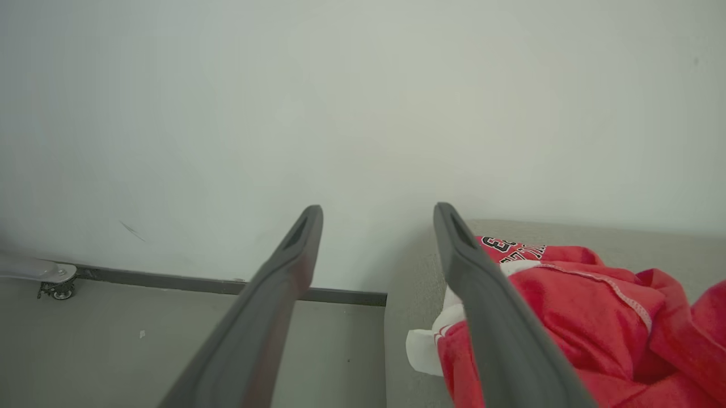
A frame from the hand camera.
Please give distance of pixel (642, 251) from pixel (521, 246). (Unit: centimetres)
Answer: 25.2 cm
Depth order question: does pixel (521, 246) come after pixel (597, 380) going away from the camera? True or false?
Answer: True
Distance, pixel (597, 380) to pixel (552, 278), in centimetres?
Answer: 6.6 cm
